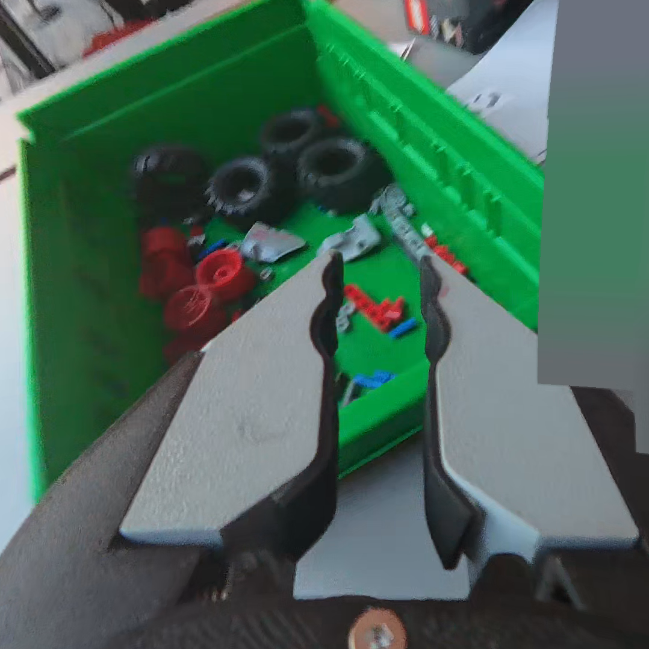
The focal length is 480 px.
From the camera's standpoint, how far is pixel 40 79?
184.6cm

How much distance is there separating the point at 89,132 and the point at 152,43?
0.32 metres

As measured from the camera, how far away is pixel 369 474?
243 millimetres

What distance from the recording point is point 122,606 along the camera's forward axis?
0.201 feet

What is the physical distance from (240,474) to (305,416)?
0.045 ft

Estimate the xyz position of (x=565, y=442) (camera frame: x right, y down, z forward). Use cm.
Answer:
(3.8, 1.8, 7.3)

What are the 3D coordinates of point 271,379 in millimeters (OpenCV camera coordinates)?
(-9, 10, 90)

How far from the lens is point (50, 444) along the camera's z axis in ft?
0.62

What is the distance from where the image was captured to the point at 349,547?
229 millimetres

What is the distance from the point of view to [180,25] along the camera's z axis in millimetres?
603

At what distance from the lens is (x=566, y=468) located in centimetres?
6.9

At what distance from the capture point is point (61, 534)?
0.07 m

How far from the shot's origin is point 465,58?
1.314ft

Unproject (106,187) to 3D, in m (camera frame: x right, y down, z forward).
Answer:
(-0.159, -0.104, 0.383)
